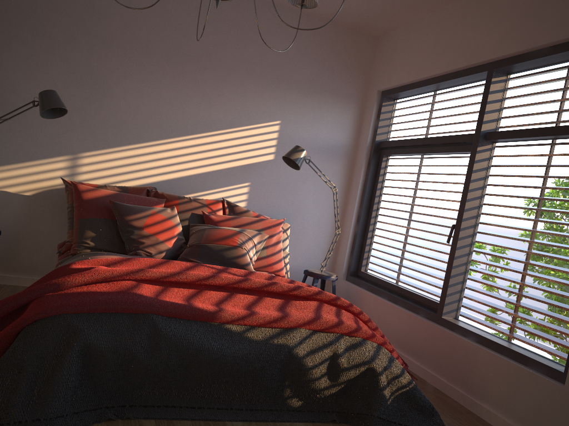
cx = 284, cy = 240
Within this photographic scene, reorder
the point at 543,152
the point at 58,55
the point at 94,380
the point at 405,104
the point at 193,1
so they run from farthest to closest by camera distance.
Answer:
the point at 405,104, the point at 193,1, the point at 58,55, the point at 543,152, the point at 94,380

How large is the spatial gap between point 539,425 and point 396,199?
240 centimetres

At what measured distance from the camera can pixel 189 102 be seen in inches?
176

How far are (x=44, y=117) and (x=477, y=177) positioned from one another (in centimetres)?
319

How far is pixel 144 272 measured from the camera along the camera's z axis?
258 centimetres

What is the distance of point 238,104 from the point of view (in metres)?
4.63

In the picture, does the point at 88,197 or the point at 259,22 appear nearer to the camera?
the point at 88,197

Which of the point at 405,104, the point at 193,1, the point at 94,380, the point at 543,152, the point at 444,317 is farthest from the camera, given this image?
the point at 405,104

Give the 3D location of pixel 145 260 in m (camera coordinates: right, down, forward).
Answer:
(-0.84, 0.12, 2.95)

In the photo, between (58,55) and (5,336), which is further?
(58,55)

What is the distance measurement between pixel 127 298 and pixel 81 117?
7.98 feet

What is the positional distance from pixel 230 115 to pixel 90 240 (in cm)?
180

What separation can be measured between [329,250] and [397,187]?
875 millimetres

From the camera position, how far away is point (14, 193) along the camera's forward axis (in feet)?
13.5

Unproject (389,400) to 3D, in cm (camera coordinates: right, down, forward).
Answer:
(57, 88, 268)

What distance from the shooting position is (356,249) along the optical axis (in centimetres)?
500

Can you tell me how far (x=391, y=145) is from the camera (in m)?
4.72

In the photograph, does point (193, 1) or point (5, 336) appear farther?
point (193, 1)

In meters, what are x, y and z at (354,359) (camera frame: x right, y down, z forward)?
(0.38, 0.66, 2.71)

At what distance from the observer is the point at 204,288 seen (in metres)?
2.77

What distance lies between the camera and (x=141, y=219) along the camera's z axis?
146 inches

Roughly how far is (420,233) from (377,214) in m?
0.76

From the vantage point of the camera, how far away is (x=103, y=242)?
143 inches
